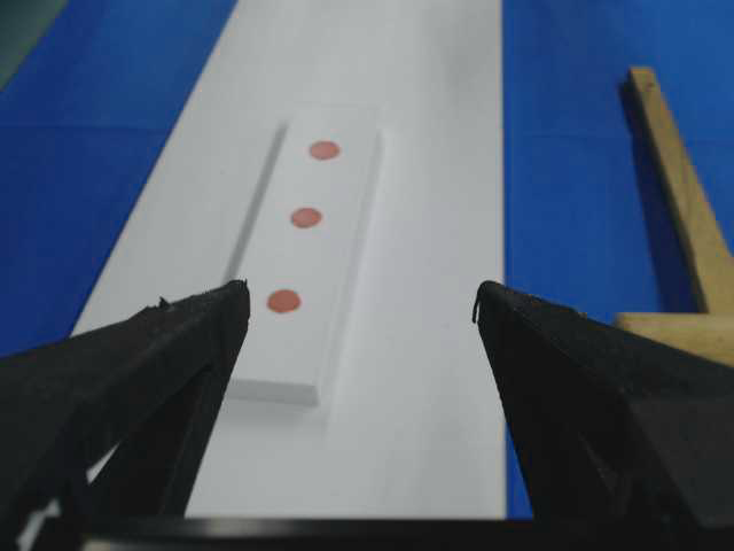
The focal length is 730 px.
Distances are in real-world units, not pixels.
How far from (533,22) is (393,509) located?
1.447ft

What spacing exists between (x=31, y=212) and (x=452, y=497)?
0.322 m

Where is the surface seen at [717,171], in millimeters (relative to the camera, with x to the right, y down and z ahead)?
(232, -64, 464)

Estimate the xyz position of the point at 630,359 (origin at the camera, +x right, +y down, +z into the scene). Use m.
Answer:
(0.040, 0.013, 0.107)

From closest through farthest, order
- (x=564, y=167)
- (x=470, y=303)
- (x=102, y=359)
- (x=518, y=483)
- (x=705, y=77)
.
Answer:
(x=102, y=359) < (x=518, y=483) < (x=470, y=303) < (x=564, y=167) < (x=705, y=77)

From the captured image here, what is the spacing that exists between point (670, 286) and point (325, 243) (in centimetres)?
19.1

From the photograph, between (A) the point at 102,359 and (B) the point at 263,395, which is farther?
(B) the point at 263,395

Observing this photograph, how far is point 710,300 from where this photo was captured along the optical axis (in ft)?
1.214

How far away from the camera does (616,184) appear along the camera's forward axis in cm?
46.0

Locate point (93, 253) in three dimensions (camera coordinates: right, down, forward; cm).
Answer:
(-15.7, -1.1, 43.9)

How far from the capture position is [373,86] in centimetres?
53.8

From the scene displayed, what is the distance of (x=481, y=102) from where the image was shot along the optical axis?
0.519 m

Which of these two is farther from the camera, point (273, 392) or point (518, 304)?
point (273, 392)

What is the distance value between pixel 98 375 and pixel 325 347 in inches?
9.96

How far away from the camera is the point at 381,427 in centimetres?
34.1

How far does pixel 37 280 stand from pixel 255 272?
0.452 feet

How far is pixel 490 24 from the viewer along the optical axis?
23.36 inches

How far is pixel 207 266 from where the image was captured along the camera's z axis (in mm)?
417

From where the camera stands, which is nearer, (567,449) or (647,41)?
(567,449)

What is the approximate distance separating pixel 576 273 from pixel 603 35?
269mm

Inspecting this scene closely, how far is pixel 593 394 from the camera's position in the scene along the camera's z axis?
99mm

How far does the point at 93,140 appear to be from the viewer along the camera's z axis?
517mm

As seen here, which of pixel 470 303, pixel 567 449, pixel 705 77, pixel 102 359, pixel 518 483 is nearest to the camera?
pixel 102 359
